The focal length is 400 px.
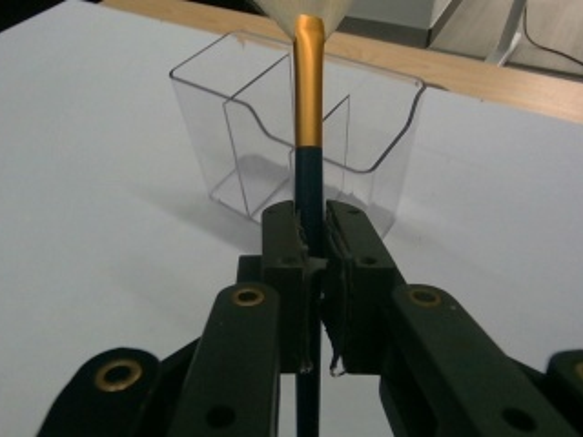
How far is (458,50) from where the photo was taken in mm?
1674

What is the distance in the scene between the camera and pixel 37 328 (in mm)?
232

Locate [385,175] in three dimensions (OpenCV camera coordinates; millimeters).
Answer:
(46, -21, 198)

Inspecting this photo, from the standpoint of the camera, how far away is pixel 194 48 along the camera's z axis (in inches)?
17.54

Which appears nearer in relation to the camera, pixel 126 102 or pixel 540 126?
pixel 540 126

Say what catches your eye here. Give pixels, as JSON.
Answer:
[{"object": "makeup brush", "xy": [306, 117]}]

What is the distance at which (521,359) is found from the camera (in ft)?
0.682

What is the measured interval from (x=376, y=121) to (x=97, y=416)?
0.688 feet

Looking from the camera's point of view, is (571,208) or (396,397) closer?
(396,397)

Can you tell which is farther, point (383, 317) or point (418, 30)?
point (418, 30)

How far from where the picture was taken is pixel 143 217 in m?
0.285

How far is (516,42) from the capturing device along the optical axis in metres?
1.647

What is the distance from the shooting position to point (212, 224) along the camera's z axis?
277 millimetres

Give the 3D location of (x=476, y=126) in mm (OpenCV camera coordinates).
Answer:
(149, -75, 328)

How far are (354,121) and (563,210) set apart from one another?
15.4 cm

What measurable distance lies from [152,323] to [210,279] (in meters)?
0.043

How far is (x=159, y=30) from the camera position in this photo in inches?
19.04

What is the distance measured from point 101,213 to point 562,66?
1835 mm
